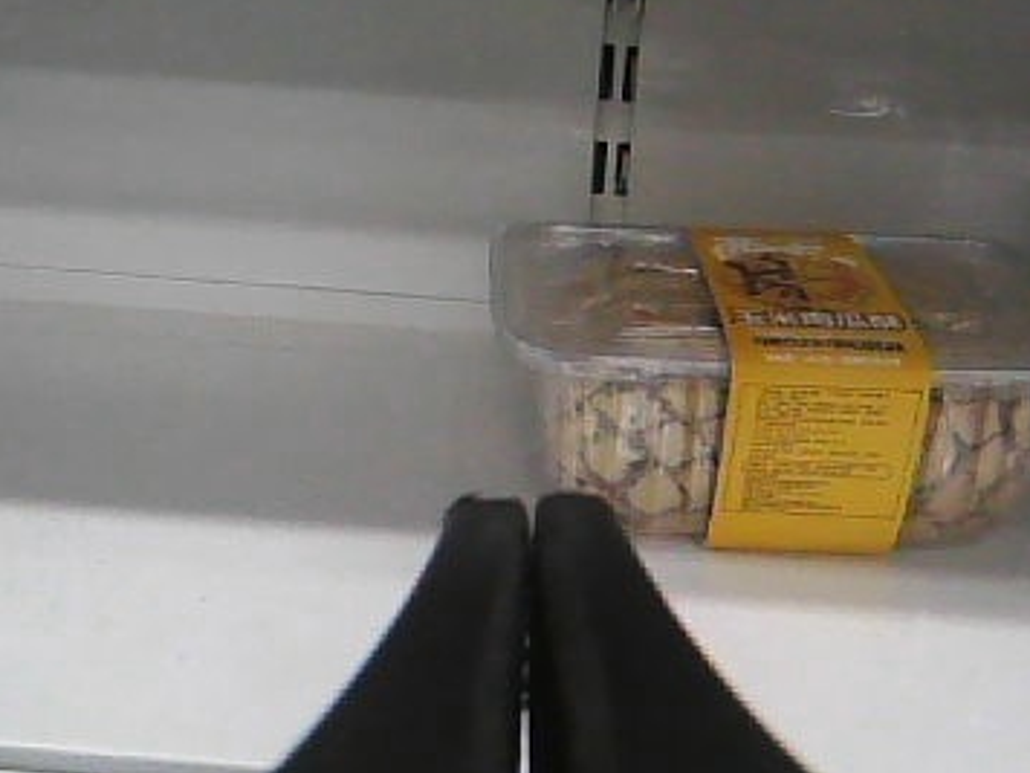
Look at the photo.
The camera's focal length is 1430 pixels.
If the yellow label seen at (x=828, y=354) were pushed to the left in the image, would it end up nearer the photo's centre? Return JSON.

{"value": "yes"}

For a narrow frame that holds only half the photo, right or left, which half should go in so the yellow label seen at (x=828, y=354) is excluded? Return JSON.

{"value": "left"}

